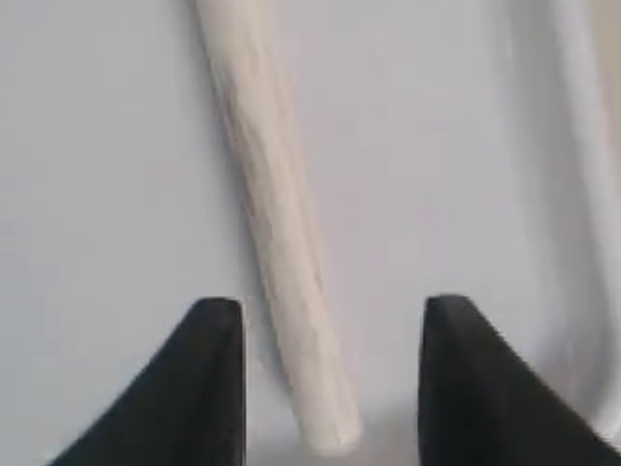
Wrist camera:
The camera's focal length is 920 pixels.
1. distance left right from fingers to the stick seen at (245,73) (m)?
0.018 meters left
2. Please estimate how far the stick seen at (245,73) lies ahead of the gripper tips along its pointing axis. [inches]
Approximately 3.7 inches
